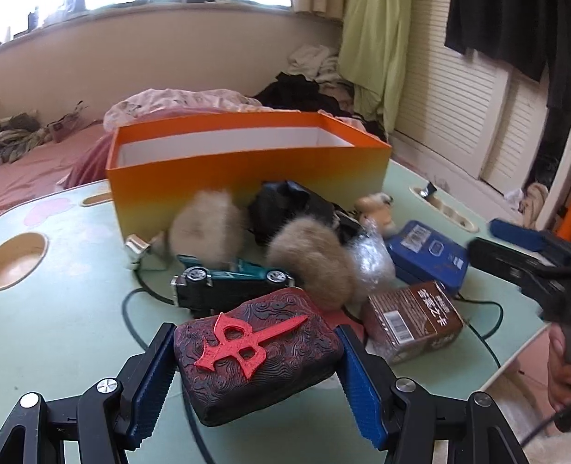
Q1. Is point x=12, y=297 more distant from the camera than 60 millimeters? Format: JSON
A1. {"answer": true}

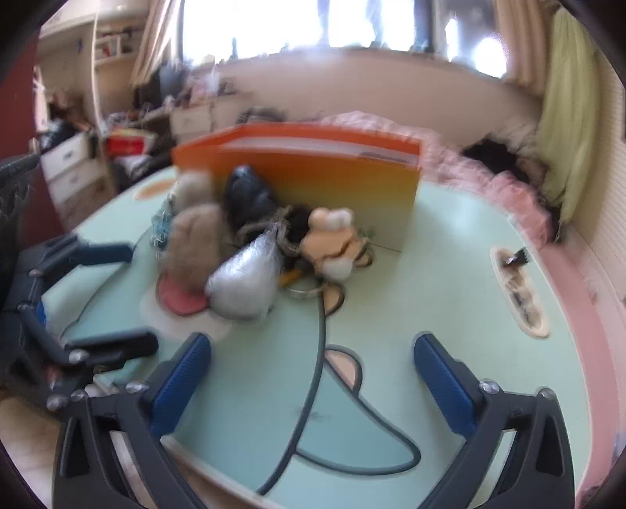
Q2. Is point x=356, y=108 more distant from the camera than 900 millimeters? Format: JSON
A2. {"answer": true}

